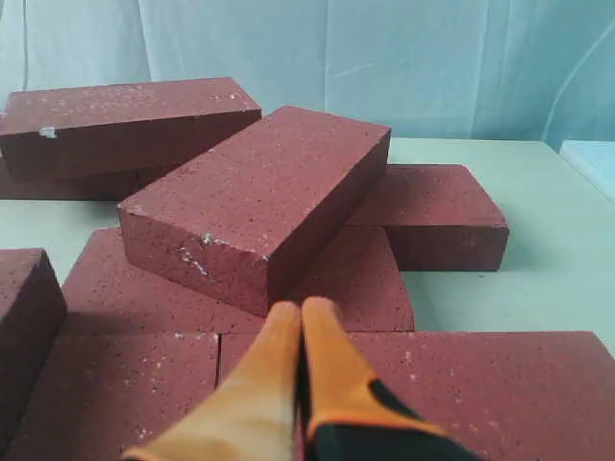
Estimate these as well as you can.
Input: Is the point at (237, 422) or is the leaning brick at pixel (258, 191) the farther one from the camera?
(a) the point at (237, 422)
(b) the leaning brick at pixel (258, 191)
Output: b
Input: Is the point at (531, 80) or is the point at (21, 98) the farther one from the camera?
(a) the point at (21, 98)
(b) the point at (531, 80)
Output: b
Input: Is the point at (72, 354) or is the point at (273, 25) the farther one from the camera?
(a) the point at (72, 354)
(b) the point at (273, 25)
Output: b
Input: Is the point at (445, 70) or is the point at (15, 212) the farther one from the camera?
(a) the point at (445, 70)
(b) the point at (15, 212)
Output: a
